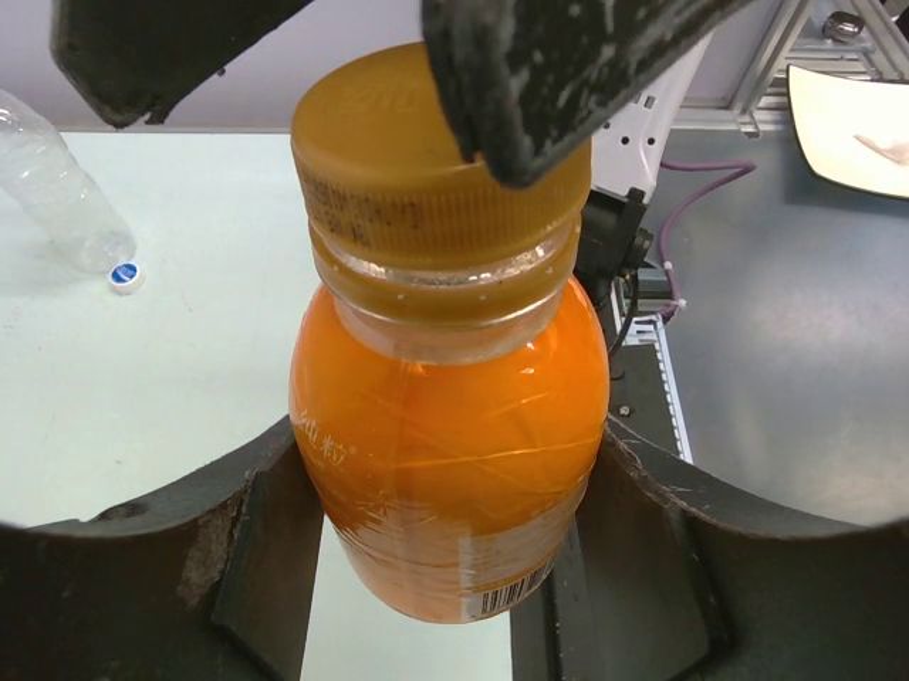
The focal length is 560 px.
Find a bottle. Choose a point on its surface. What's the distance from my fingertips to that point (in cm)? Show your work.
Where the fingertips would meet: pixel (452, 410), depth ≈ 14.9 cm
Bottle: pixel (449, 375), depth ≈ 8.2 cm
Ahead = object depth − fingertip depth = 8.2 − 14.9 = -6.7 cm
Right of the fingertips ≈ 0.0 cm
Down from the fingertips ≈ -1.3 cm
Straight-line distance = √(ahead² + right² + down²) = √((-6.7)² + 0.0² + (-1.3)²) = 6.8 cm
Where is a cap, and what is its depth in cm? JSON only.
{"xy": [395, 202], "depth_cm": 6.0}
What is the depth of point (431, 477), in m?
0.087
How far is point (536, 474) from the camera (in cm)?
9.1
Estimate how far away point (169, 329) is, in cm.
52.6
